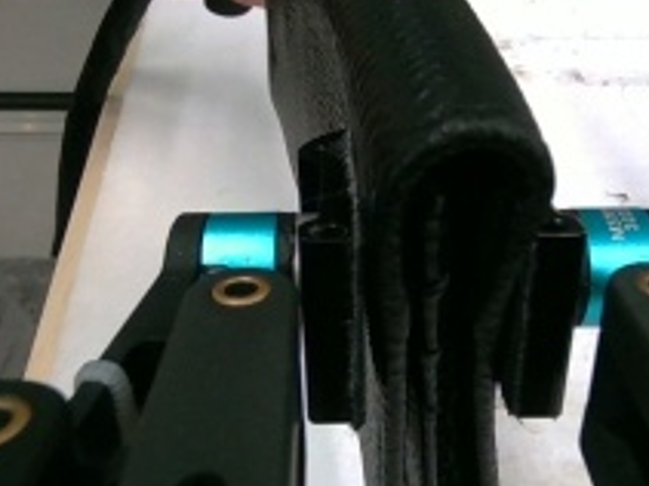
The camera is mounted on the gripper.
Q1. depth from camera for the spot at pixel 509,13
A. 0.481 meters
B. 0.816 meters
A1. A

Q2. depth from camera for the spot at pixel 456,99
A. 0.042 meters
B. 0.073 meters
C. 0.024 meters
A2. B

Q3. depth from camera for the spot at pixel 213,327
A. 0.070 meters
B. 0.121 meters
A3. A

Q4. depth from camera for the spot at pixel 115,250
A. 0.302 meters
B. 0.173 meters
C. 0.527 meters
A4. A

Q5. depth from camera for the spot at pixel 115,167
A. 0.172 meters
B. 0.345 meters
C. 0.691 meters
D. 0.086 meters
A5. B

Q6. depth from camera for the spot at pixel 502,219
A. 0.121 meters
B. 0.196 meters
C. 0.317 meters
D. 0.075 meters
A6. D

